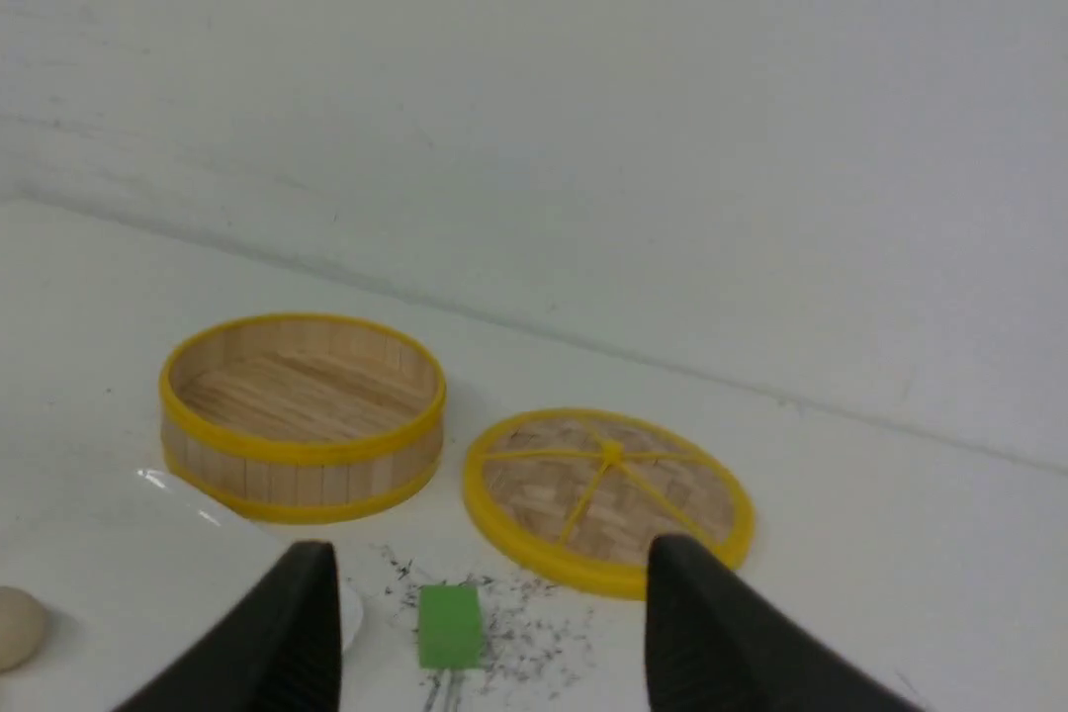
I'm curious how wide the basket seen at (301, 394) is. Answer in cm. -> 21 centimetres.
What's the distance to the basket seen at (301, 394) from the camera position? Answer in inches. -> 29 inches.
